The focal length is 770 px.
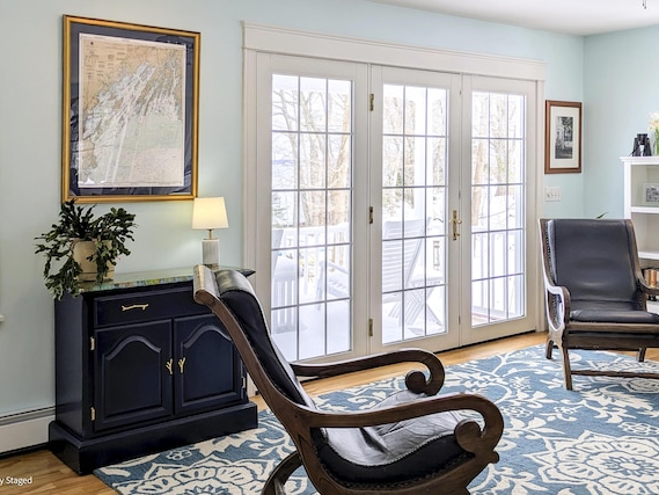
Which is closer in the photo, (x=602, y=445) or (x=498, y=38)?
(x=602, y=445)

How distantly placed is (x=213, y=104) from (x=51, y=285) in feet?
4.69

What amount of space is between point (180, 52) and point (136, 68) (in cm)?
29

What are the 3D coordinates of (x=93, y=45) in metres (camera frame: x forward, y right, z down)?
(3.87, -1.19, -1.02)

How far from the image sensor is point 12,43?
143 inches

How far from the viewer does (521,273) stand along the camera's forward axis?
6.30m

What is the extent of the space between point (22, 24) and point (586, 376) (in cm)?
380

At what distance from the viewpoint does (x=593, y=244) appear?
5296 millimetres

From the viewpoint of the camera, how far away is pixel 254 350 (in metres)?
2.40

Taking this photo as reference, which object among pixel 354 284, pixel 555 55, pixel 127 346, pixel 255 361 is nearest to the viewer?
pixel 255 361

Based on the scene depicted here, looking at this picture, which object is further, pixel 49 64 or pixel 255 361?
pixel 49 64

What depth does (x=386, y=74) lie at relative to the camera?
205 inches

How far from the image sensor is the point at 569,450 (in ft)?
12.0

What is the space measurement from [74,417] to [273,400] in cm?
158

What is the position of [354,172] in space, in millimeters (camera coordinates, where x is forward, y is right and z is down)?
(5090, 169, -499)

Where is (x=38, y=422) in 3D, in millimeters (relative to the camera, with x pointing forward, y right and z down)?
(3745, -1417, 852)

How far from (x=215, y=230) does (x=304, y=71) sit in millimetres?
1149

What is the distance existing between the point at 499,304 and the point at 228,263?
2562 mm

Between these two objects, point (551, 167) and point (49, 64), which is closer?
point (49, 64)

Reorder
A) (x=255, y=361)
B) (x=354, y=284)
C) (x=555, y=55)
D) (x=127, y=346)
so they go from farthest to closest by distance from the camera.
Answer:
1. (x=555, y=55)
2. (x=354, y=284)
3. (x=127, y=346)
4. (x=255, y=361)

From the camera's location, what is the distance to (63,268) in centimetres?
350

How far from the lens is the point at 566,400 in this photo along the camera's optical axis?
14.5 ft

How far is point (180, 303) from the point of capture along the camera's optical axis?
3.75m
